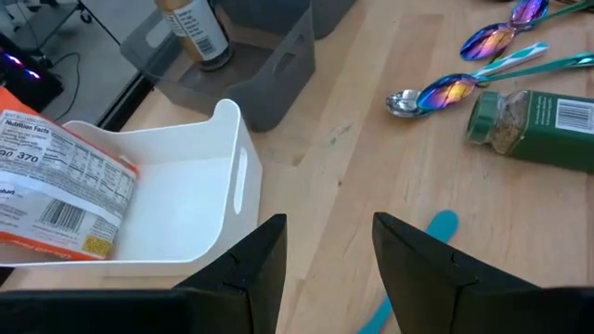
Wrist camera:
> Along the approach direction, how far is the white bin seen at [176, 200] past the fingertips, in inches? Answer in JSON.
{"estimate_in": 7.0}
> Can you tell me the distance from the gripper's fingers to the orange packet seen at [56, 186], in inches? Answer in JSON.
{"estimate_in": 9.3}
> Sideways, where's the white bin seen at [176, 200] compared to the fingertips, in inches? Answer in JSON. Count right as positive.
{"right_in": -5.3}
